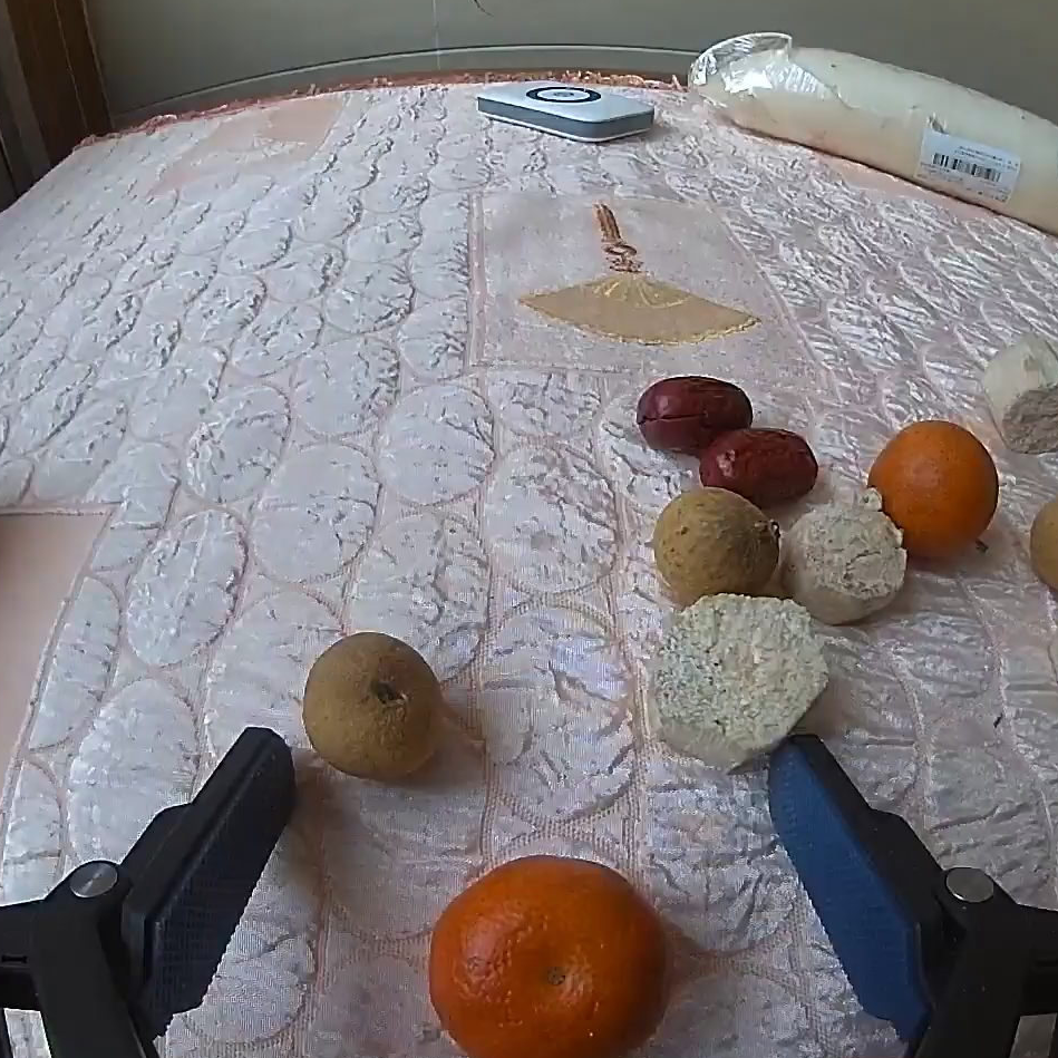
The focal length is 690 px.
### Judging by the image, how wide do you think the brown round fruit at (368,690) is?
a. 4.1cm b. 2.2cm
b.

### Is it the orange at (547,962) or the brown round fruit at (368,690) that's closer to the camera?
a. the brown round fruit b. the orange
b.

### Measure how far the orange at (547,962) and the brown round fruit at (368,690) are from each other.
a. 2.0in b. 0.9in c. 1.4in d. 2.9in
a.

